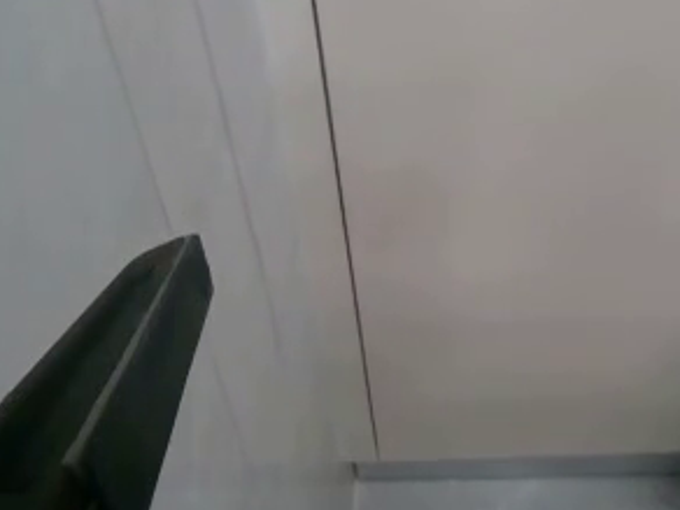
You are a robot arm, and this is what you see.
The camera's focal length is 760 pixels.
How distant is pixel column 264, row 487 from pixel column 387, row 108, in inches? Somewhere around 9.8 in.
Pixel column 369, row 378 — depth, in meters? Estimated at 0.677 m.
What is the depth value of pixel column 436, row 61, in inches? Roughly 18.8 in.
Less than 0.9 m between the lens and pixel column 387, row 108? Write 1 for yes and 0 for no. 1
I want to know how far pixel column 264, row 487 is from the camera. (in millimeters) The camera is 437 mm from pixel column 264, row 487.
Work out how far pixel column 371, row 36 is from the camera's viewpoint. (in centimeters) Around 47.1 cm.
